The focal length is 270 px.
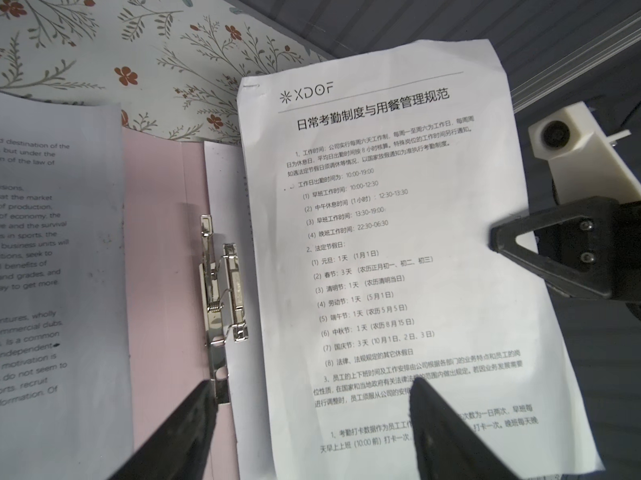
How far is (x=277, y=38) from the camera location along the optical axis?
1.176 ft

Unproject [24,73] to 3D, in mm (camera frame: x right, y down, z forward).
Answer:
(-201, -106, 176)

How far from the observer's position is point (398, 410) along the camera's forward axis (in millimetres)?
190

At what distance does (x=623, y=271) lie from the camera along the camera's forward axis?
183 millimetres

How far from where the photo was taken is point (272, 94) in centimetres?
21.0

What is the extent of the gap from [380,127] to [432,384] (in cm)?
17.7

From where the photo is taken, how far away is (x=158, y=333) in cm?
18.3

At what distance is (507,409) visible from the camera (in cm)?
18.5

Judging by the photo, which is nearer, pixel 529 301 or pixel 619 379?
pixel 529 301

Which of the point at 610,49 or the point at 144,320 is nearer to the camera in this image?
the point at 144,320

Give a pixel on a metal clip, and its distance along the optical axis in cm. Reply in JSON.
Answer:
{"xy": [218, 299], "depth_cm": 20.4}

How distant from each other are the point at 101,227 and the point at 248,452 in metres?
0.180

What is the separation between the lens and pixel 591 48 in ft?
1.859

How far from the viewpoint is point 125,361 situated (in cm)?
16.6

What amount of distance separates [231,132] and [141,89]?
0.259 ft

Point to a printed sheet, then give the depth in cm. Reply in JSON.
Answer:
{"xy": [10, 270], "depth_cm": 14.7}

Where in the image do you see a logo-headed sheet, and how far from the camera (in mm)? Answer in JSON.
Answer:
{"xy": [384, 249], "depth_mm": 198}

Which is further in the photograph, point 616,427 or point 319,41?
point 616,427

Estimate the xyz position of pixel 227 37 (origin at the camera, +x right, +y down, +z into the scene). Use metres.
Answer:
(-0.106, -0.216, 0.302)

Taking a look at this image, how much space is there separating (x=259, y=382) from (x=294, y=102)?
8.08 inches
